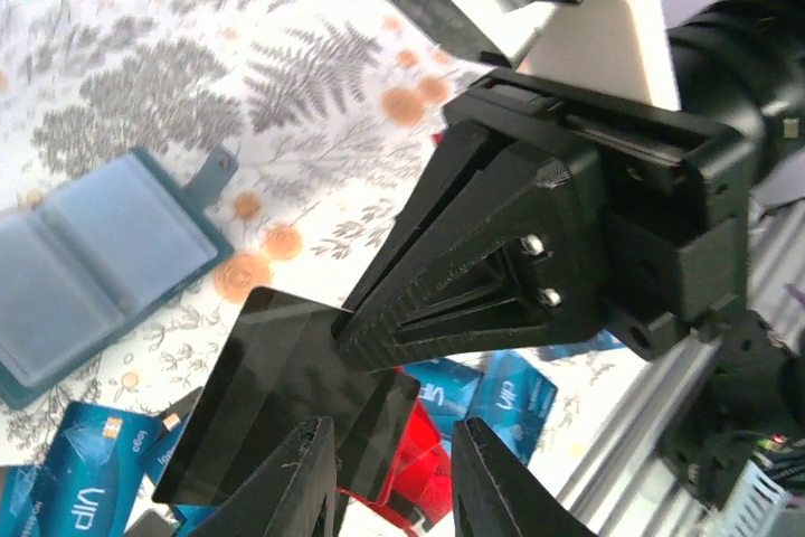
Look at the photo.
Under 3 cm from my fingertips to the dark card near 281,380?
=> No.
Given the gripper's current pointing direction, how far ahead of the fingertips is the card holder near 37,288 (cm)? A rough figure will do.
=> Around 18 cm.
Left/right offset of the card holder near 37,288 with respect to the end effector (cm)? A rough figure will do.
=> Left: 21 cm.
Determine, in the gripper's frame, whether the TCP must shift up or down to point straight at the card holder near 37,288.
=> Down.
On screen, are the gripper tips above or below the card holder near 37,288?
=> Below.
